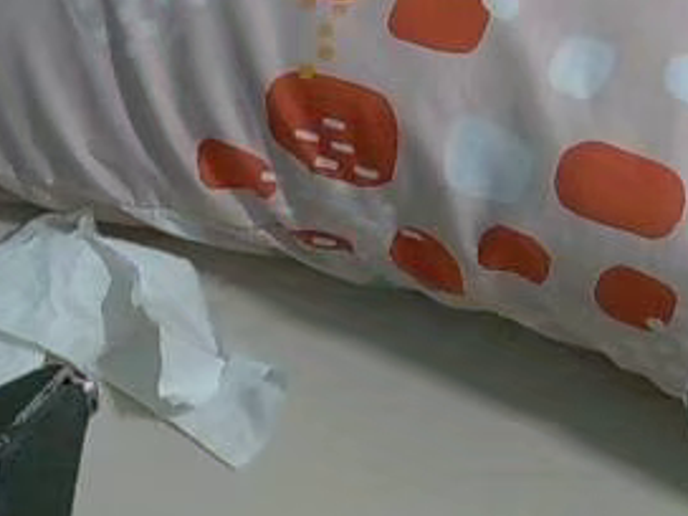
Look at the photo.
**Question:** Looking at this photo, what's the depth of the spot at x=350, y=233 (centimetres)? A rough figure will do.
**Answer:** 35 cm

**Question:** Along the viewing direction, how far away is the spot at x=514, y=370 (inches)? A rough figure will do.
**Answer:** 16 in

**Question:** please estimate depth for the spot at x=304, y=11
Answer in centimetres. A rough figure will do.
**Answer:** 34 cm

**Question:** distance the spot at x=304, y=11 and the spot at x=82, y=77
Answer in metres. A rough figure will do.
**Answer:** 0.08 m

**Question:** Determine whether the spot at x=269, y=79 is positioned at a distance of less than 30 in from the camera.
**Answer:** yes

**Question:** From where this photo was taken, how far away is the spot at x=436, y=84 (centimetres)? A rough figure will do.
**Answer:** 33 cm

